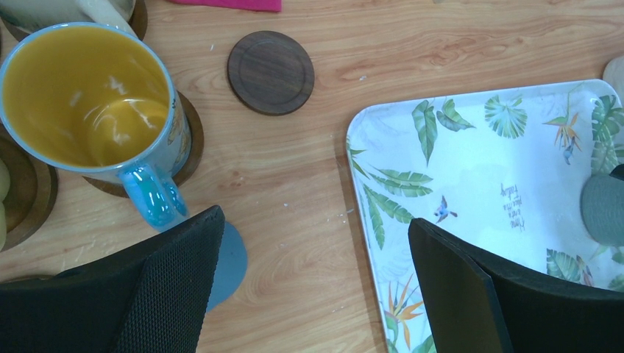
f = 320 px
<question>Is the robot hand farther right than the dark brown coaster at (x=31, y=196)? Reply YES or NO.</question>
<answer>YES</answer>
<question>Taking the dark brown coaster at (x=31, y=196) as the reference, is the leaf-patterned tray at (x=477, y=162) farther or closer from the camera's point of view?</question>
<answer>farther</answer>
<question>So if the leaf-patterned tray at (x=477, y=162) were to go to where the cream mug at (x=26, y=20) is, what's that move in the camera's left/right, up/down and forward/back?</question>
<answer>left 389 mm; up 84 mm; back 181 mm</answer>
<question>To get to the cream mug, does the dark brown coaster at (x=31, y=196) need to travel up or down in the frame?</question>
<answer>up</answer>
